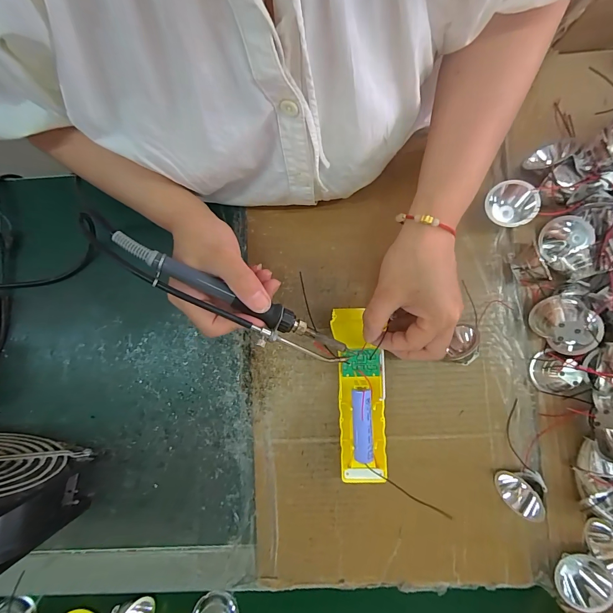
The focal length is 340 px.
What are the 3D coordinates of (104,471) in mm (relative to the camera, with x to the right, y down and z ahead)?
(-196, 160, 328)

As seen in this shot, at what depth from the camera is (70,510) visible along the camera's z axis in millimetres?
306

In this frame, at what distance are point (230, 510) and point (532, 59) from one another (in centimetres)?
45.1

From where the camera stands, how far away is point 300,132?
24.6cm

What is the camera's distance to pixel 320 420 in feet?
1.087

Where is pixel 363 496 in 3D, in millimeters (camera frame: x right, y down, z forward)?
(54, 179, 319)

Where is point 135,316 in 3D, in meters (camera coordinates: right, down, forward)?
(-0.180, 0.011, 0.356)

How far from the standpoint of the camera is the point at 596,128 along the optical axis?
12.65 inches

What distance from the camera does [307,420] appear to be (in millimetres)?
332

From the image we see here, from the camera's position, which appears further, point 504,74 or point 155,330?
point 155,330

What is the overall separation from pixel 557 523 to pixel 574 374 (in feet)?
0.440

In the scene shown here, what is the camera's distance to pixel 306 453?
1.077 ft

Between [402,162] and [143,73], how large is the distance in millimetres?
237

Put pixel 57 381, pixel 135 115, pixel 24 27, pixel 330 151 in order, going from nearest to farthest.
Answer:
pixel 24 27 → pixel 135 115 → pixel 330 151 → pixel 57 381

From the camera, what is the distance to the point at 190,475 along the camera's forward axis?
0.333 m

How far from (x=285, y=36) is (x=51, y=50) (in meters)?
0.125

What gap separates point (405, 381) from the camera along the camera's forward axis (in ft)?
1.089

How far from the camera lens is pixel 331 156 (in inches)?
10.76

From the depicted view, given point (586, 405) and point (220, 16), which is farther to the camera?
point (586, 405)

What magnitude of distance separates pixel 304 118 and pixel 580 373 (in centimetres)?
32.1

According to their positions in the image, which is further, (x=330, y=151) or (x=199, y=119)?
(x=330, y=151)

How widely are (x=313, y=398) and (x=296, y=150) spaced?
0.736 feet

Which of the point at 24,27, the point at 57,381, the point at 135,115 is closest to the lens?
the point at 24,27
